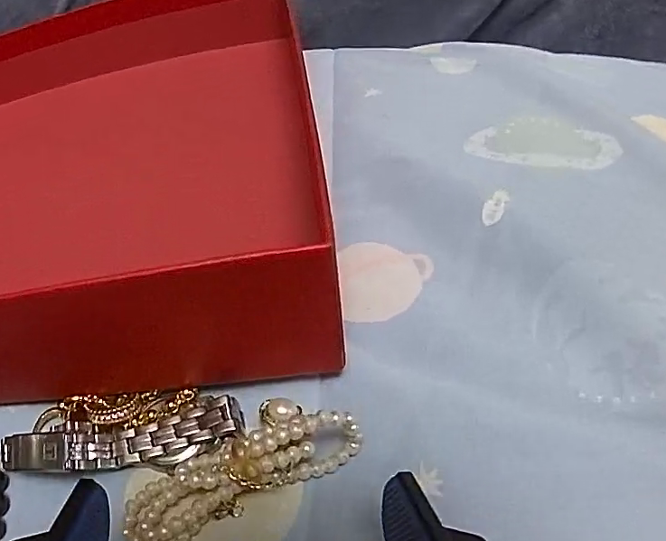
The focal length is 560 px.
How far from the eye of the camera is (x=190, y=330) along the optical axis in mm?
142

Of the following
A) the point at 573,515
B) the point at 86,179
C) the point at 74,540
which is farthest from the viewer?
the point at 86,179

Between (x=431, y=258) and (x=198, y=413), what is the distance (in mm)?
93

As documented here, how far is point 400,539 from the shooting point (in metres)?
0.105

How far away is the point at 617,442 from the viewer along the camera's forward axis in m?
0.142

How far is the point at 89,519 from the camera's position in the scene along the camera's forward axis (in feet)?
0.302

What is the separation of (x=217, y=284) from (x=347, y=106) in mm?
154

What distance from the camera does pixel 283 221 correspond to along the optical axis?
207 mm

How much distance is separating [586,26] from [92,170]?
699 mm

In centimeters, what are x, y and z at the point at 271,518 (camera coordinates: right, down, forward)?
(-1.5, 6.5, 13.5)

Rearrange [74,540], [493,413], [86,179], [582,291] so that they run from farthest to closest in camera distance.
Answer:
[86,179] > [582,291] > [493,413] > [74,540]

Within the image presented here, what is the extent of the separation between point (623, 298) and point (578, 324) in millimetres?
21

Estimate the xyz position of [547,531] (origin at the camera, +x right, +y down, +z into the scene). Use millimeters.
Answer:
(59, 65, 127)

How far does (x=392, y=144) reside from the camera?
23.2cm

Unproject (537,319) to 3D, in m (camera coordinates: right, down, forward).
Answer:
(0.066, 0.014, 0.170)

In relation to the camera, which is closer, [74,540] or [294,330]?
[74,540]

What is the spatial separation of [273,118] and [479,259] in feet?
0.407

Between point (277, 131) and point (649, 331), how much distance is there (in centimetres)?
17.5

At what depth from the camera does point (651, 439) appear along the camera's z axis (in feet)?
0.460

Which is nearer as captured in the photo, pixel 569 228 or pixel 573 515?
pixel 573 515

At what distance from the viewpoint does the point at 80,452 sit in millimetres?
141

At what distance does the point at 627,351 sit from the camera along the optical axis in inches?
6.21

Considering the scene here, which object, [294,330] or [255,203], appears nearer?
[294,330]
